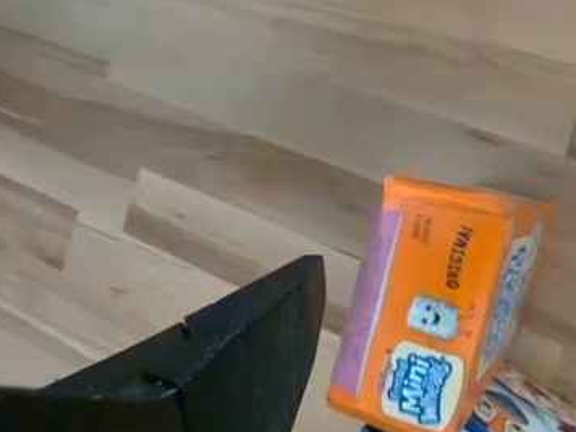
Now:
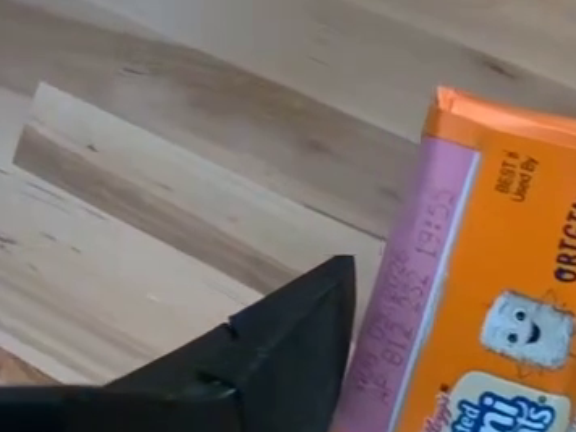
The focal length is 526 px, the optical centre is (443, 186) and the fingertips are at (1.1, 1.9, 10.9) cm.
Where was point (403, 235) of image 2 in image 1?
[367, 264]
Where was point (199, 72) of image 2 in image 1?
[262, 155]
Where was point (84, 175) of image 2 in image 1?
[177, 238]
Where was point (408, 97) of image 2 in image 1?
[415, 164]
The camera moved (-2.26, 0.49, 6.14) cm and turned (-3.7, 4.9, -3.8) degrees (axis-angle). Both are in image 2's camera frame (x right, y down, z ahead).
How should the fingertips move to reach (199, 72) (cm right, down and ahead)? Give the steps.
In image 1: (262, 155)
Lens distortion: small
Without the rotation = (262, 155) rotated by (3.7, -4.9, 3.8) degrees = (212, 105)
Shift in y = 105 - 72 = 33 px
Pixels from centre = 105 - 186 = -81 px
Depth = (focal length · move down - pixels from centre · move ahead) / shift = (526 · 0.49 - (-81) · 6.14) / 33 = (257.74 - (-497.34)) / 33 = 755.08 / 33 = 22.9 cm
Right of the camera = (x - centre x) · depth / focal length = (199 - 443) · 22.9 / 526 = -10.6 cm
Down from the camera = (y - centre y) · depth / focal length = (72 - 186) · 22.9 / 526 = -5.0 cm
Offset = (right, down, depth) - fingertips = (-10.6, -5.0, 22.9) - (1.1, 1.9, 10.9) = (-11.7, -6.9, 12.0) cm
Is that point where the fingertips would close? no
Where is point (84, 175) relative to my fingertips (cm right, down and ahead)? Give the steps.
In image 1: (177, 238)
Lens distortion: small
Without the rotation = (177, 238) rotated by (3.7, -4.9, 3.8) degrees = (117, 186)
Shift in x = 117 - 84 = 33 px
Pixels from centre = 117 - 443 = -326 px
Depth = (focal length · move right - pixels from centre · move ahead) / shift = (526 · (-2.26) - (-326) · 6.14) / 33 = (-1188.76 - (-2001.64)) / 33 = 812.88 / 33 = 24.6 cm
Right of the camera ≈ -17.1 cm
Down from the camera ≈ -0.5 cm
Offset = (right, down, depth) - fingertips = (-17.1, -0.5, 24.6) - (1.1, 1.9, 10.9) = (-18.2, -2.4, 13.7) cm
Is that point where the fingertips would close? no
